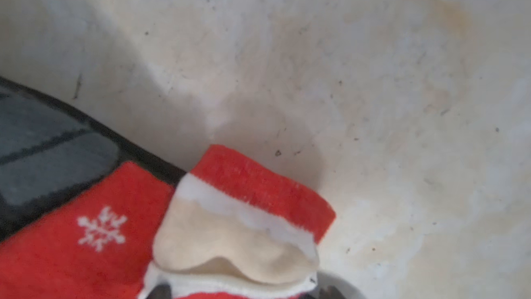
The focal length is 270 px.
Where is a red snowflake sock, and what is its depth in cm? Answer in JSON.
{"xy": [245, 224], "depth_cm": 9.2}
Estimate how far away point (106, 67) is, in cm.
9.8
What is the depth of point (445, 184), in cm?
11.1
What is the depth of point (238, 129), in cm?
10.5
